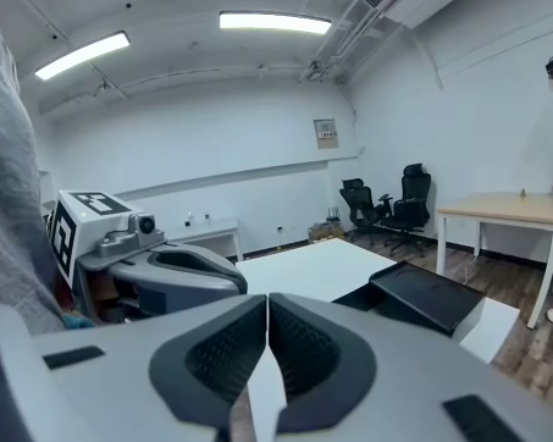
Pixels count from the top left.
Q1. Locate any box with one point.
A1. (425, 297)

